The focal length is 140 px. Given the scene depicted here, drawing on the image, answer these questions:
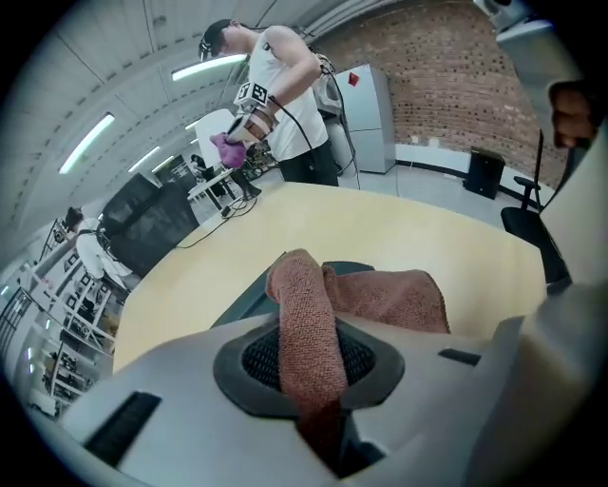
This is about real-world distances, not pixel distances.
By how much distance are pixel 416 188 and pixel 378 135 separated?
0.895 metres

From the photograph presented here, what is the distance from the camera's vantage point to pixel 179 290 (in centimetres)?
31.3

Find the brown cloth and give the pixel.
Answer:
[380, 295]

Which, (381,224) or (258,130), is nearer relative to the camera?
(381,224)

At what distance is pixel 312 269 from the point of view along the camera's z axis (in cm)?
10.3

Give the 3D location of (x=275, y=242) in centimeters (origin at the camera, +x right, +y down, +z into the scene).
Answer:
(-6.7, 0.3, 32.4)

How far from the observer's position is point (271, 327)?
7.8 centimetres

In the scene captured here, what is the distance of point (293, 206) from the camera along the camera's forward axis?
0.416 m

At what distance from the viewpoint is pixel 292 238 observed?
312mm

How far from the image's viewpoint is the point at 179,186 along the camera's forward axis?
0.567 meters

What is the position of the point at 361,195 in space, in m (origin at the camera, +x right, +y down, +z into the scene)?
(0.147, -0.117, 0.345)

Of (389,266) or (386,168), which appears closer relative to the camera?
(389,266)

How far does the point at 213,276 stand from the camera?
0.308 m

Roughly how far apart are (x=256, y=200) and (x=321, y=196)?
294 mm

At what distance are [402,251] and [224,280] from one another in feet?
1.140

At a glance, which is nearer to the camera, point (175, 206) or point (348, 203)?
point (348, 203)

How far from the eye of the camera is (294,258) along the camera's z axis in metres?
0.109

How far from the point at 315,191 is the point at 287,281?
39.6 cm
